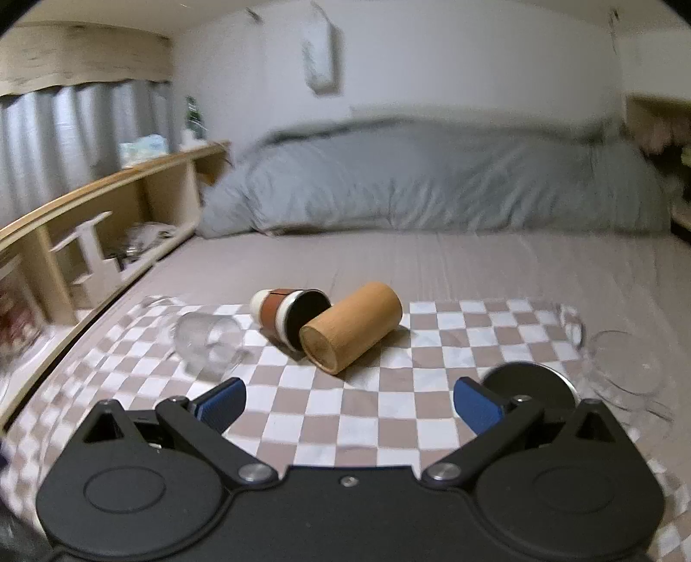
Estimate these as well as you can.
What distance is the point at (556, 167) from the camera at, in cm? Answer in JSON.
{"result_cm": 98}
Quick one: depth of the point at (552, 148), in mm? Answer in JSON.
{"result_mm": 1016}
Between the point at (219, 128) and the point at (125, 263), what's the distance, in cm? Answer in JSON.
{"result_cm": 82}
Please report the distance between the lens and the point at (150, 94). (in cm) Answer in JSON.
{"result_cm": 101}
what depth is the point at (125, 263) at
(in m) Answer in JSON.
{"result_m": 0.81}
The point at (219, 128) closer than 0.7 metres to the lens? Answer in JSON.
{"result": false}
